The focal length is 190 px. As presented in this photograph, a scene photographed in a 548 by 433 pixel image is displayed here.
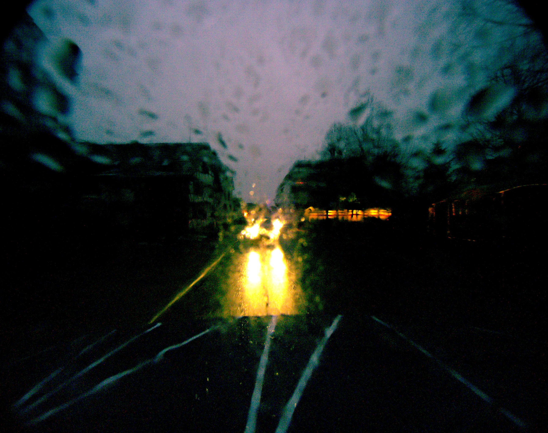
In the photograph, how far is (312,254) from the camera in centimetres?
850

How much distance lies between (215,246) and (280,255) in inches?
182

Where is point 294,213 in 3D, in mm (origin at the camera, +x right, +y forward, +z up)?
(4129, 40725, 1023)

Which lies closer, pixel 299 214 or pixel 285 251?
pixel 285 251

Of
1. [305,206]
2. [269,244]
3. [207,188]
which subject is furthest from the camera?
[305,206]

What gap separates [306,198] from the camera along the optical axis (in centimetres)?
4079

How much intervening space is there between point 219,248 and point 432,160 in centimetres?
1775

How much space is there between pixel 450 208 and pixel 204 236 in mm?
15125

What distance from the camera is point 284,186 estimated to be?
49.6m

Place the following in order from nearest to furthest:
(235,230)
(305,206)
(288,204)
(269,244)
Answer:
(269,244) < (235,230) < (305,206) < (288,204)

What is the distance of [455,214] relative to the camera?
911cm

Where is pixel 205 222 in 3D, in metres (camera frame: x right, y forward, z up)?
(-7.09, 19.64, -0.44)

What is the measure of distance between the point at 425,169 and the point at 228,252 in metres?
15.3

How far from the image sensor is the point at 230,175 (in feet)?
99.4

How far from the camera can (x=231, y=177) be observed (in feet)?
100

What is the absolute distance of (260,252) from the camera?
30.4 ft

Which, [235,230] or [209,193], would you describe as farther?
[235,230]

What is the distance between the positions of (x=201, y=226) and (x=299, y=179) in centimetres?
2688

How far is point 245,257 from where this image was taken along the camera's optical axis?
319 inches

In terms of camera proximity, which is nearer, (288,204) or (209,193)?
(209,193)

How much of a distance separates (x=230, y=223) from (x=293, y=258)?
72.1ft

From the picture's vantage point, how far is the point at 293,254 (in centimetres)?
870

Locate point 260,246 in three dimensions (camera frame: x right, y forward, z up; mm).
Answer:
(-862, 11234, -1607)
